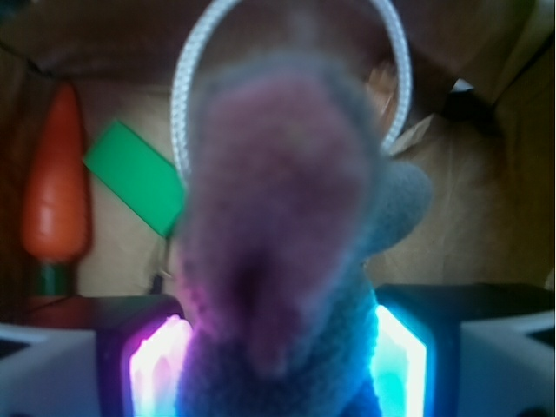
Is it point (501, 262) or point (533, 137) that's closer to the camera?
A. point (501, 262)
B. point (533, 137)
B
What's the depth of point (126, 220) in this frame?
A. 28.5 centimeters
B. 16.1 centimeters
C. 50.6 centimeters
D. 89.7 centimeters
B
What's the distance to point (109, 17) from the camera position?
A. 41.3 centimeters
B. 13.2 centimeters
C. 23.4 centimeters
B
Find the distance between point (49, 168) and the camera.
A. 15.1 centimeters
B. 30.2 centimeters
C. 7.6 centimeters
A
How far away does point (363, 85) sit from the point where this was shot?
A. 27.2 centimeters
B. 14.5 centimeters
B
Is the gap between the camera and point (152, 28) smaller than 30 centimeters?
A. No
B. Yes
B
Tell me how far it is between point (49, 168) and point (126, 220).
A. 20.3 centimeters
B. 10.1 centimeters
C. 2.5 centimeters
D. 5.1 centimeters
D
